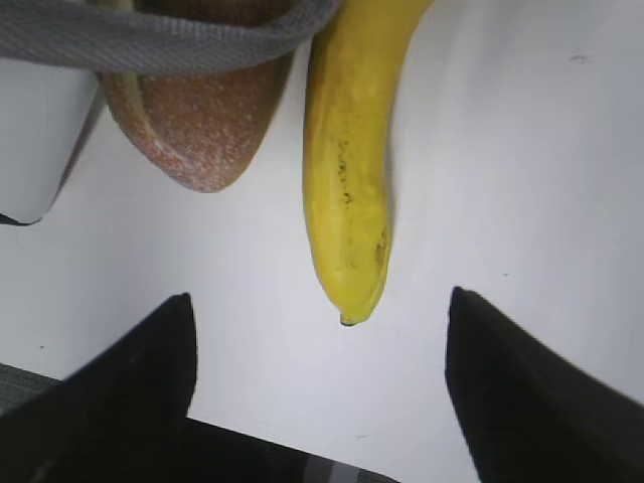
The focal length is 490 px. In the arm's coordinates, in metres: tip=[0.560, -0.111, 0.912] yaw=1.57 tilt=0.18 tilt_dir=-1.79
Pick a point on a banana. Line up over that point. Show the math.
Banana: pixel (347, 171)
Going straight down, the gripper lands at: (351, 207)
Error right in the image ≈ -0.002 m
Error up in the image ≈ 0.015 m
Image right, in the arm's axes = (cos(yaw), sin(yaw)) = (cos(1.57), sin(1.57)) = (0.001, 1.000)
Image up, in the arm's axes = (-sin(yaw), cos(yaw)) = (-1.000, 0.001)
Move = error right * image right + error up * image up = -0.002 * (0.001, 1.000) + 0.015 * (-1.000, 0.001) = (-0.015, -0.002) m
Target = tip + move = (0.560, -0.111) + (-0.015, -0.002) = (0.545, -0.113) m
Length of the move = sqrt((-0.015)^2 + (-0.002)^2) = 0.015 m
Lined up to begin with (within 0.02 m)? 0.015 < 0.02, so yes
